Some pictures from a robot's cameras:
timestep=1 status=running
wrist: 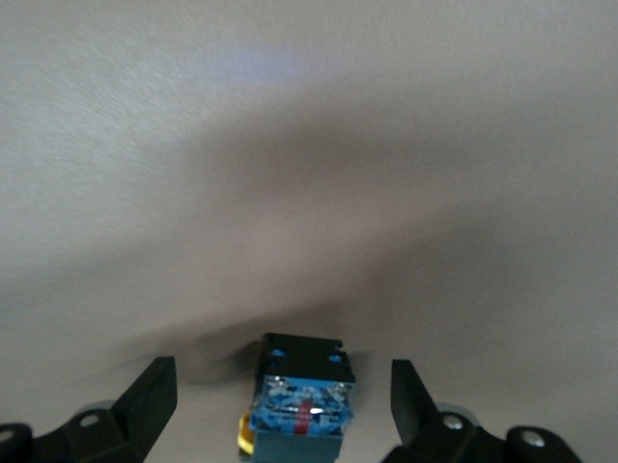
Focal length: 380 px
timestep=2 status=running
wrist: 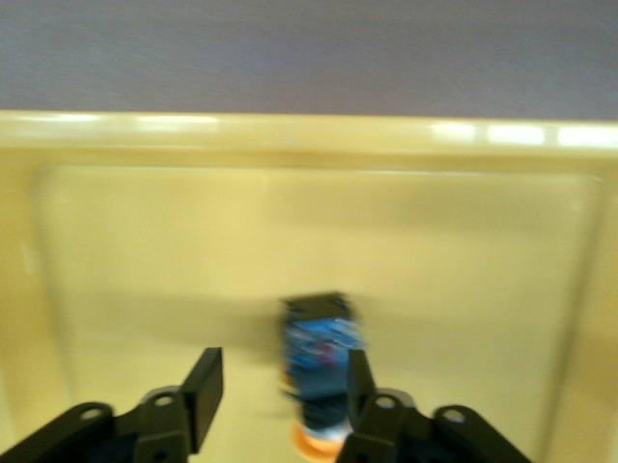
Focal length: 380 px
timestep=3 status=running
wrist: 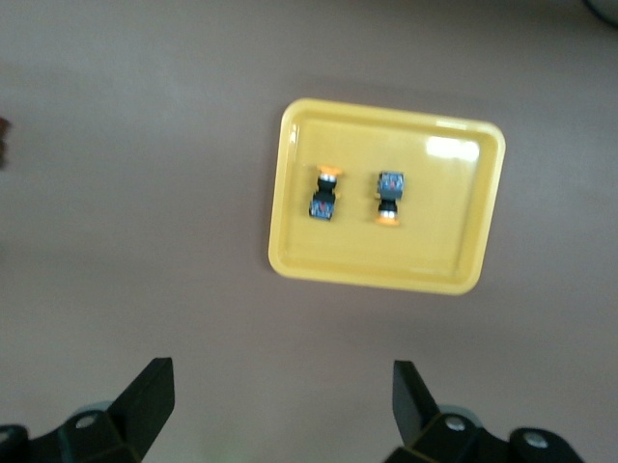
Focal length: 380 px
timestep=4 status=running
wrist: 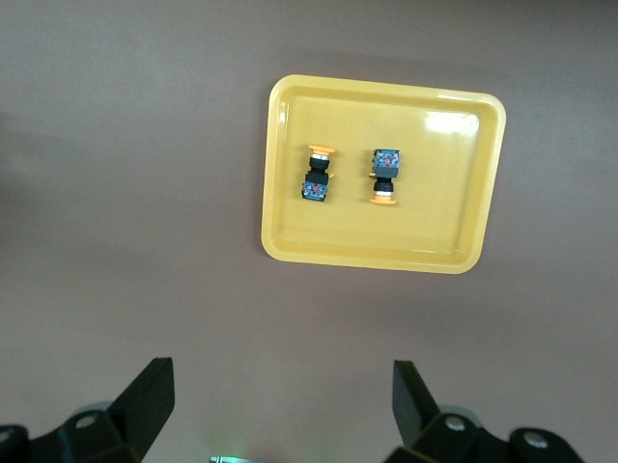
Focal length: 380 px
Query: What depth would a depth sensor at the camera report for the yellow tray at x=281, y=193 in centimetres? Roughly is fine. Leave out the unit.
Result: 57
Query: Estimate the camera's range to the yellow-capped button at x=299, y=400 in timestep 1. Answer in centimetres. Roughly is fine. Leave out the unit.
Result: 13
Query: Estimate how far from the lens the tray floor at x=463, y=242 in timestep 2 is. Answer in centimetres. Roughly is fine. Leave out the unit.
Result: 19
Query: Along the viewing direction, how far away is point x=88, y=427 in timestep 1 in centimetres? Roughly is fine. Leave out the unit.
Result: 10
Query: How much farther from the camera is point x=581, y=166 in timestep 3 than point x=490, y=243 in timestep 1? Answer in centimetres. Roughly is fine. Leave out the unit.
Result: 43
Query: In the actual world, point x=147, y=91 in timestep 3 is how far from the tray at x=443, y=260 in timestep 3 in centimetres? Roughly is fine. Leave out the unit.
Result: 53
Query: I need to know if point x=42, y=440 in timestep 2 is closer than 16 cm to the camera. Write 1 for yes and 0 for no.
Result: 1
